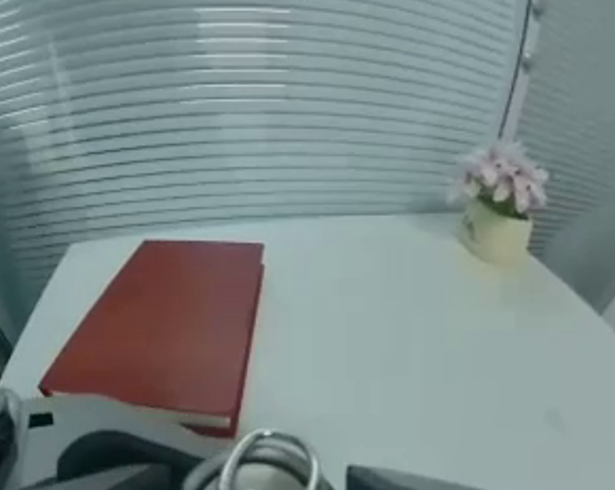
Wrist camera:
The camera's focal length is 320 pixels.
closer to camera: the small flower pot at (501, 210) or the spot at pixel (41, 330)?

The spot at pixel (41, 330)

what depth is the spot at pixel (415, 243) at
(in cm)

53.9 centimeters

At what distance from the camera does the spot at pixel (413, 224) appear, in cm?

60.9 centimeters

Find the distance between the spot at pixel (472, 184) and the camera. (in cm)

47.3 centimeters

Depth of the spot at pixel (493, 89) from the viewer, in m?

0.587 meters

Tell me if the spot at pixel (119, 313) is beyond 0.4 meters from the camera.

No

